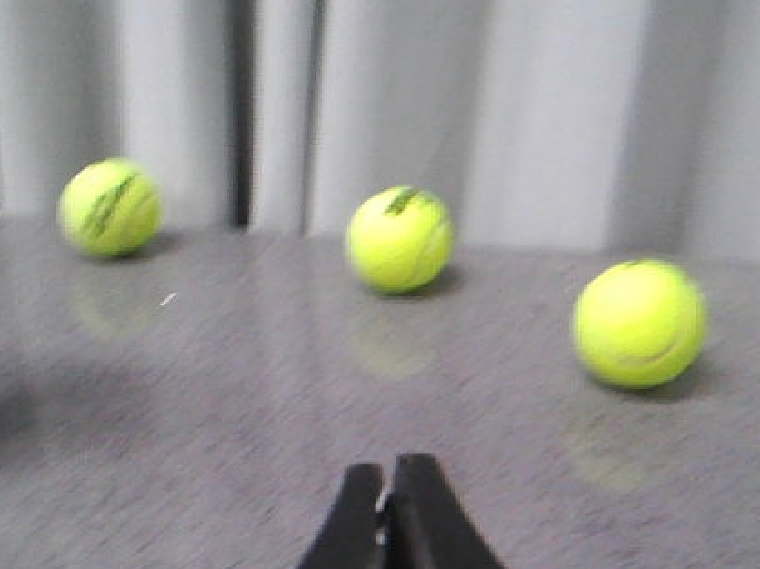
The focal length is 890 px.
| the ball at (640,313) span across | 69 millimeters |
| the ball at (640,313) z distance from camera | 463 millimeters |
